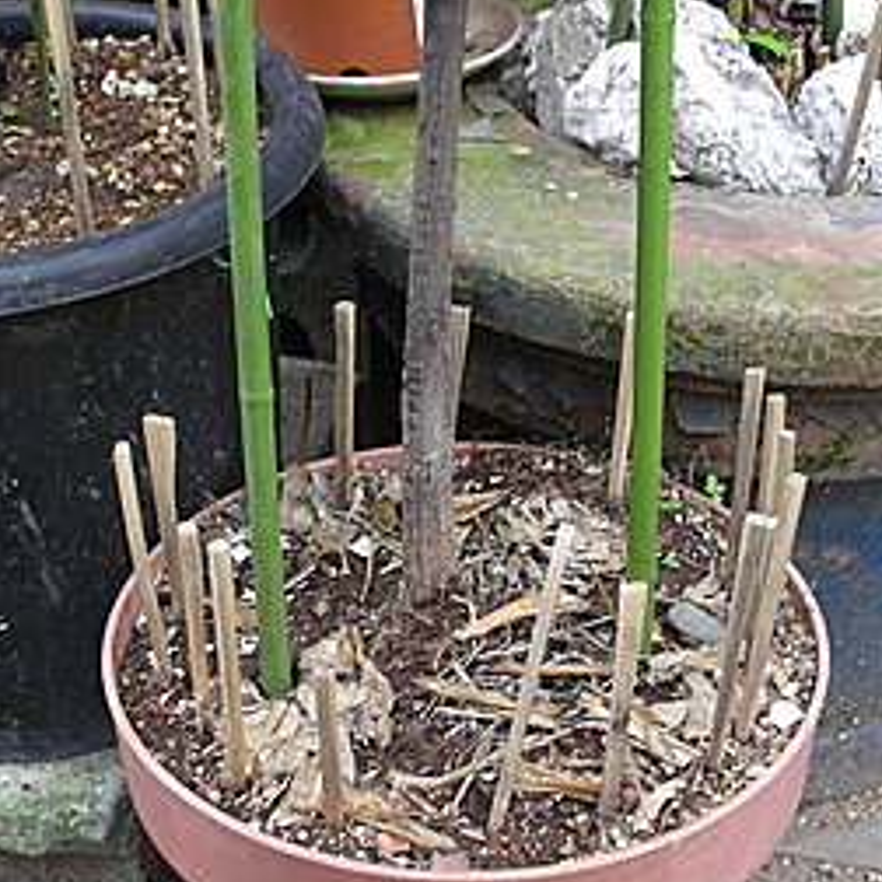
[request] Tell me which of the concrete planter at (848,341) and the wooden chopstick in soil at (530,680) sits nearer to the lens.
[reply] The wooden chopstick in soil
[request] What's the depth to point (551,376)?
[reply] Approx. 1.46 m
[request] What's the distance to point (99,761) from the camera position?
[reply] Approx. 1.48 m
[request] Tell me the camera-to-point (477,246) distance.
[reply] Approx. 1.43 m
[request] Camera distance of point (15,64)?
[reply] Approx. 1.57 m
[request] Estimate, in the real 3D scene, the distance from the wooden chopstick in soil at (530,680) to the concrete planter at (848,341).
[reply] Approx. 0.31 m
